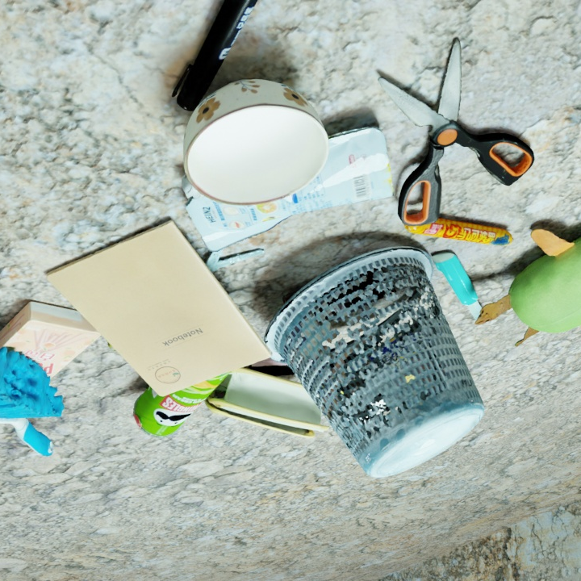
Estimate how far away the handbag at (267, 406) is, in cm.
103.1
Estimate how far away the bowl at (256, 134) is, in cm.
58.4
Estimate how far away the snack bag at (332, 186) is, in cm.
68.0
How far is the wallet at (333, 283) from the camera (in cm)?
89.8
